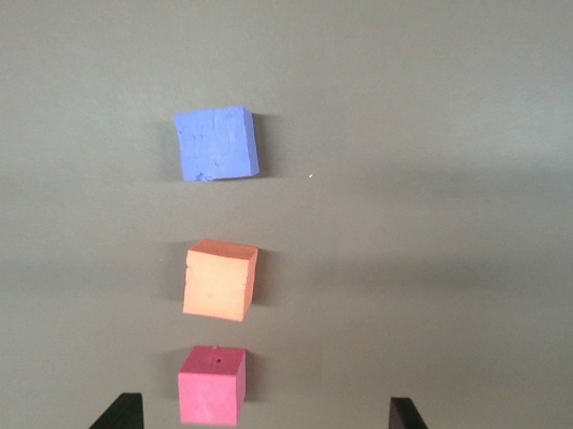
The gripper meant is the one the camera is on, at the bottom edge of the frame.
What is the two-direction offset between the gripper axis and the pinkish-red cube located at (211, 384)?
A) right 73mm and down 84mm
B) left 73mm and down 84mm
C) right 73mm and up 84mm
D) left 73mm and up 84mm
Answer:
B)
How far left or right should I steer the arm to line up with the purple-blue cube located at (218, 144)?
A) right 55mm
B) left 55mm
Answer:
B)
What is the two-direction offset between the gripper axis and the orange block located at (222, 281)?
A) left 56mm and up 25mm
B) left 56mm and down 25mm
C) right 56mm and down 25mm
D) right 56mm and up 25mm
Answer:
A)
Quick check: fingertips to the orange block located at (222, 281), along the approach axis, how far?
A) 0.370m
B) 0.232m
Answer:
B)
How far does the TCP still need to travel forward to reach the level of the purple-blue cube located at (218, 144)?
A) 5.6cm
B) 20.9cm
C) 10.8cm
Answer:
B)
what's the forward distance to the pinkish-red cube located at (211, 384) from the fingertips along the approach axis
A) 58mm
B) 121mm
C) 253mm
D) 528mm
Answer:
C)
